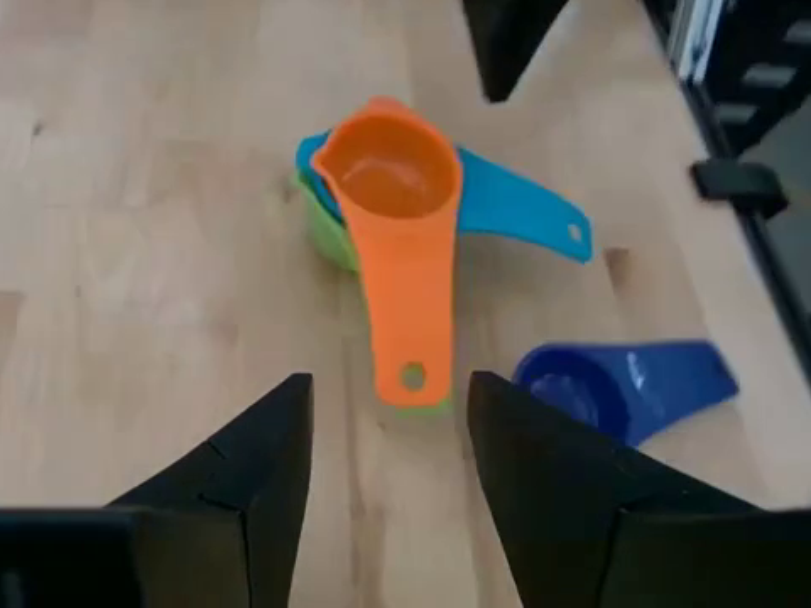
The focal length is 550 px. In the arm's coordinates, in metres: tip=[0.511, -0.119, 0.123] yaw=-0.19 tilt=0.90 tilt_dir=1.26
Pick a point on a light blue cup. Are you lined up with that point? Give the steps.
Light blue cup: at (512, 210)
Where the gripper would land if it went straight down: (328, 514)
Offset right in the picture ≈ 0.073 m
Offset up in the picture ≈ 0.122 m
Picture right, in the arm's axes = (cos(yaw), sin(yaw)) = (cos(-0.19), sin(-0.19)) = (0.982, -0.189)
Picture up, in the arm's axes = (-sin(yaw), cos(yaw)) = (0.189, 0.982)
Move = offset right × picture right + offset up × picture up = 0.073 × (0.982, -0.189) + 0.122 × (0.189, 0.982) = (0.095, 0.106) m
Goal = tip + move = (0.511, -0.119) + (0.095, 0.106) = (0.606, -0.013) m
Distance to move = √(0.095² + 0.106²) = 0.142 m
Lined up (within 0.02 m)? 0.142 ≥ 0.02, so no
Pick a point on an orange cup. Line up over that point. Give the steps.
Orange cup: at (387, 166)
Where the gripper would land if it went straight down: (328, 514)
Offset right in the picture ≈ 0.019 m
Offset up in the picture ≈ 0.145 m
Picture right, in the arm's axes = (cos(yaw), sin(yaw)) = (cos(-0.19), sin(-0.19)) = (0.982, -0.189)
Picture up, in the arm's axes = (-sin(yaw), cos(yaw)) = (0.189, 0.982)
Move = offset right × picture right + offset up × picture up = 0.019 × (0.982, -0.189) + 0.145 × (0.189, 0.982) = (0.046, 0.139) m
Goal = tip + move = (0.511, -0.119) + (0.046, 0.139) = (0.557, 0.020) m
Distance to move = √(0.046² + 0.139²) = 0.146 m
Lined up already (within 0.02 m)? 0.146 ≥ 0.02, so no
